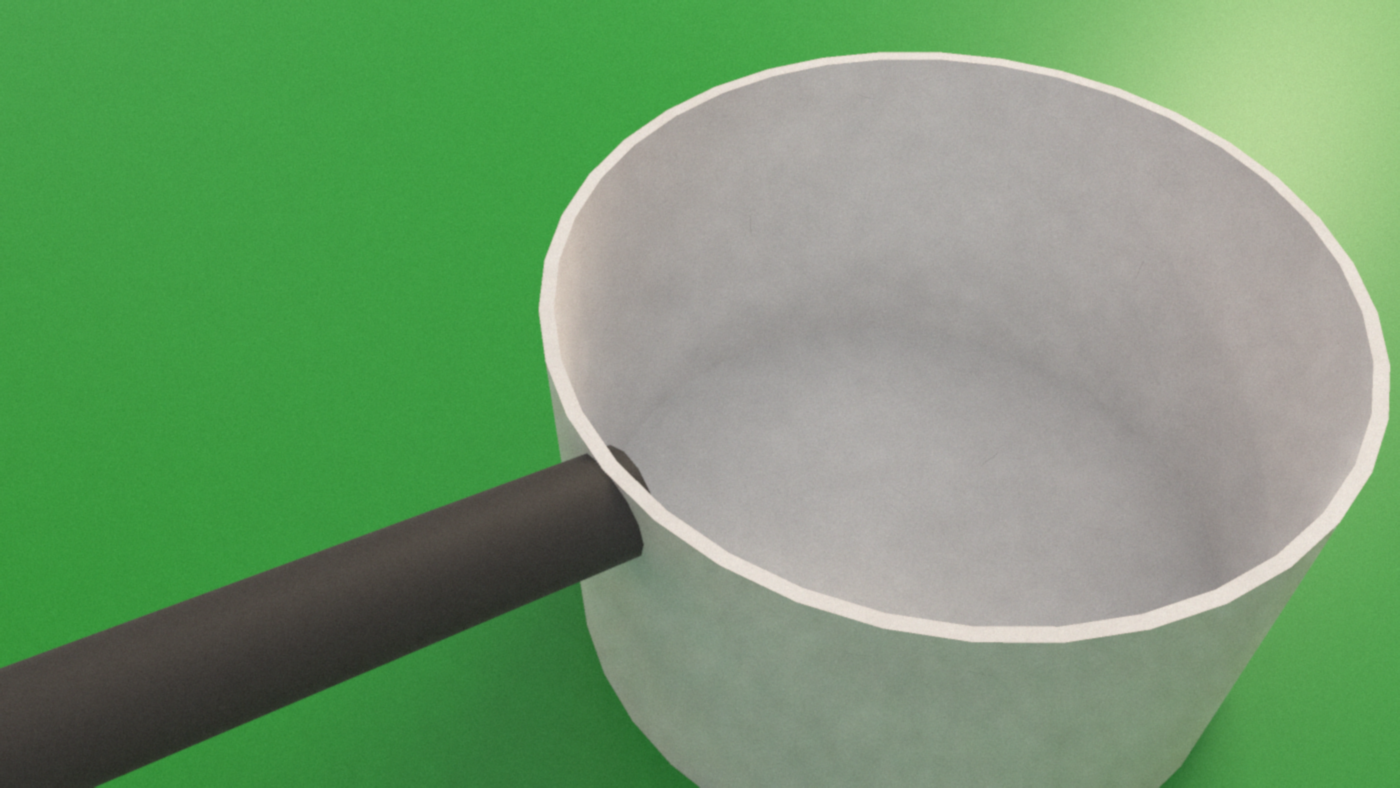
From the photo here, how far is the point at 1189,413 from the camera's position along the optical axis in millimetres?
346

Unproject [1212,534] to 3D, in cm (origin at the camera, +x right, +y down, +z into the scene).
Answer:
(13.1, 3.6, 34.2)

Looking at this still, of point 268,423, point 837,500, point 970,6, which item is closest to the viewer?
point 837,500

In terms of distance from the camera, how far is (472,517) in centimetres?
22.9

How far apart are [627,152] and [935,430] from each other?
12.2 cm

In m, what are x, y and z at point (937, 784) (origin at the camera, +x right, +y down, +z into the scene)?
(0.046, 0.075, 0.259)

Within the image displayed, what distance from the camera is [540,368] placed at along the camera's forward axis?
15.34 inches

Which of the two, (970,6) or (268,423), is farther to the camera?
(970,6)

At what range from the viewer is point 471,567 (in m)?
0.224

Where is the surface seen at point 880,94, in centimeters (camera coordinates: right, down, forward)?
(4.6, -7.6, 33.7)

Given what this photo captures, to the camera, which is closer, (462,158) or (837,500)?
(837,500)

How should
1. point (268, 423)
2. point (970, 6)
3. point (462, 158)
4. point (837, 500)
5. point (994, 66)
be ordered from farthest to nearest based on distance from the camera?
point (970, 6)
point (462, 158)
point (268, 423)
point (837, 500)
point (994, 66)

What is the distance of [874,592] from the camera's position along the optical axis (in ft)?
1.092

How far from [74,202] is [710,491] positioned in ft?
0.794

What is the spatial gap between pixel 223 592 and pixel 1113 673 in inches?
5.84

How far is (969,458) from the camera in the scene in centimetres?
36.2

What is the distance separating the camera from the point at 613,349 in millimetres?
335

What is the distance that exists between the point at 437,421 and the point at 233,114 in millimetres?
170

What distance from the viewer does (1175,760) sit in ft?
0.956

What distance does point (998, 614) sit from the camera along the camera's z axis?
329 millimetres

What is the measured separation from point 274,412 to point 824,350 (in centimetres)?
15.8

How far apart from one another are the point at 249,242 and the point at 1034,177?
0.244 metres
